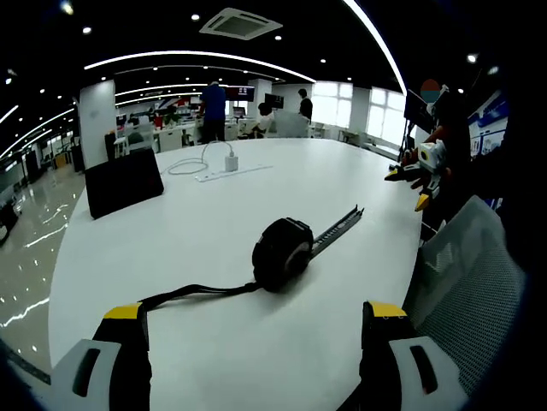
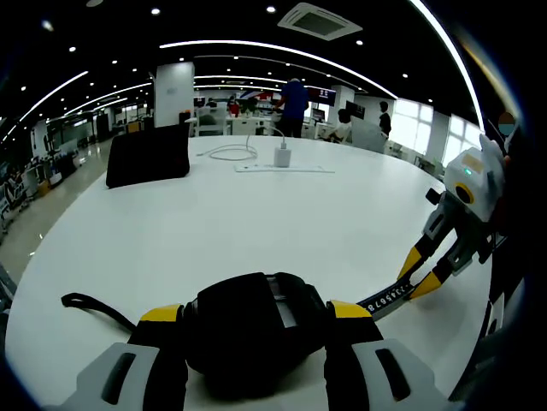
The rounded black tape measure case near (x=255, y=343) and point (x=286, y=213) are 24.4 centimeters apart.
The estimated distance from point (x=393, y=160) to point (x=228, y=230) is 134.2 centimeters.
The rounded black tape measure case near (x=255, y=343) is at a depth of 6.3 centimeters.
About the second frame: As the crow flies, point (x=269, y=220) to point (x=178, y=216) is 14.3 centimeters.
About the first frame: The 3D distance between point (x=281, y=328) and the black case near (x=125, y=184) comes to 49.9 centimeters.
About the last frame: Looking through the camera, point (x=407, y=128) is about 390.0 centimeters away.
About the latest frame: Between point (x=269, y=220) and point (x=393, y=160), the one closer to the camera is point (x=269, y=220).
